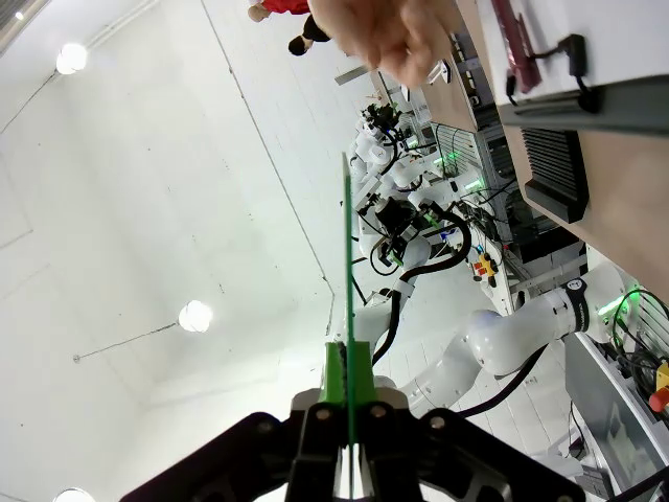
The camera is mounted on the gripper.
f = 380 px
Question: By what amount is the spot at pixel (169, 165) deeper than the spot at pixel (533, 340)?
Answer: 419 cm farther.

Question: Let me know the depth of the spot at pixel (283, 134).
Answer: Maybe 494 cm.

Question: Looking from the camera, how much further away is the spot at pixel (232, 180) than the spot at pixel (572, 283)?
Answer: The gap is 439 cm.

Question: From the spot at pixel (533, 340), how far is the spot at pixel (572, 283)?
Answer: Around 16 cm.

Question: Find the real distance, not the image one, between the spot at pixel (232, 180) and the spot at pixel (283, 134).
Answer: Looks like 98 cm.

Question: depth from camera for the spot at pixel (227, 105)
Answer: Maybe 468 cm.

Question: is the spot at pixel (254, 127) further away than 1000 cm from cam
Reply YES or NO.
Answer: NO

